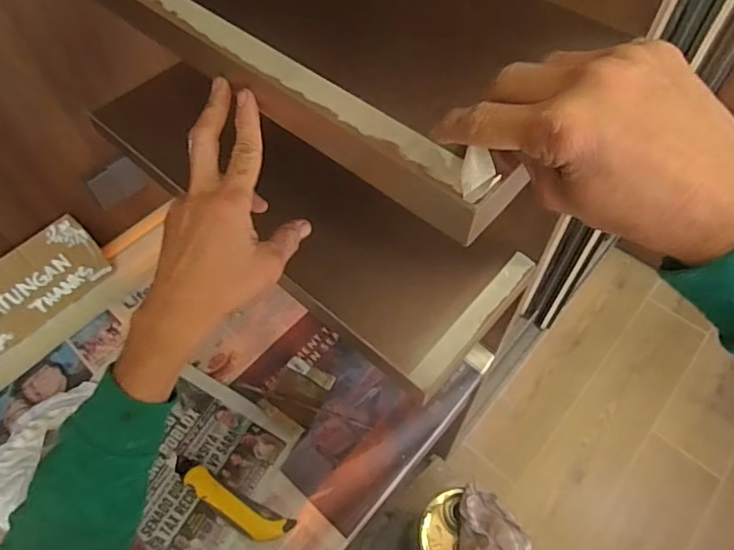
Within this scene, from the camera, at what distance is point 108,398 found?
348mm

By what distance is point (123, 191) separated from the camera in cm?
85.5

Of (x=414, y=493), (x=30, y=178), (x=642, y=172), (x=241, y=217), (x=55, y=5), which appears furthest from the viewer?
(x=414, y=493)

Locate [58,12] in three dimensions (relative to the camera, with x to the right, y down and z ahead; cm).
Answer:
(-38.1, -32.5, 63.6)

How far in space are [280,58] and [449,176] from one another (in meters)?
0.15

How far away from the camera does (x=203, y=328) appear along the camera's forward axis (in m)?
0.35

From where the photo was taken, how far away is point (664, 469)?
1.45 m

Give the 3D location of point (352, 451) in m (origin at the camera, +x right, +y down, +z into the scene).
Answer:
(-0.020, 0.234, 0.728)

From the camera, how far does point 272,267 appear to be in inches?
14.53

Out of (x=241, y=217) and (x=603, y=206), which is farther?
(x=241, y=217)

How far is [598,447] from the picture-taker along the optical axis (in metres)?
1.50

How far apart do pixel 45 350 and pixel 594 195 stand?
34.12 inches

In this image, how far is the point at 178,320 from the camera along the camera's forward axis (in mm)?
347

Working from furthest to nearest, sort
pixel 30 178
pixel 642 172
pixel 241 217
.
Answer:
1. pixel 30 178
2. pixel 241 217
3. pixel 642 172

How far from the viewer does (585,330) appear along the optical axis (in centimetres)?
155.3

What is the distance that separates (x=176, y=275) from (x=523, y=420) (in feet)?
4.50

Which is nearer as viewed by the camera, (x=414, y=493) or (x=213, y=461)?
(x=213, y=461)

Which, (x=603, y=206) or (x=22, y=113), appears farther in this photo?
(x=22, y=113)

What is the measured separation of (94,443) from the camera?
34.6 centimetres

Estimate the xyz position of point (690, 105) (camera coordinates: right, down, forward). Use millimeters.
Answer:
(133, -70, 217)

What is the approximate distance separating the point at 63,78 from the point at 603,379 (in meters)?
1.48

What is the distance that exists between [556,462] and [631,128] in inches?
58.11

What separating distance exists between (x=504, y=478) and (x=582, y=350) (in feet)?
1.38
